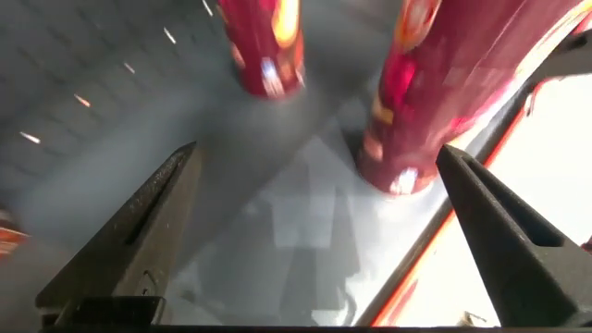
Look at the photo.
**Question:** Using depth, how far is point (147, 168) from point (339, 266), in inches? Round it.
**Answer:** 7 in

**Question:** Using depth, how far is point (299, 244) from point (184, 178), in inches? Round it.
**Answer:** 5 in

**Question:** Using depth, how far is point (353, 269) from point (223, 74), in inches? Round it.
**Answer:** 8 in

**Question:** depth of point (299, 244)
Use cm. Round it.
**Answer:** 22 cm

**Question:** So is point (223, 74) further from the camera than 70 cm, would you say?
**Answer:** No

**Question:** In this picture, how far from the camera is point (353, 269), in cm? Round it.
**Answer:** 21 cm

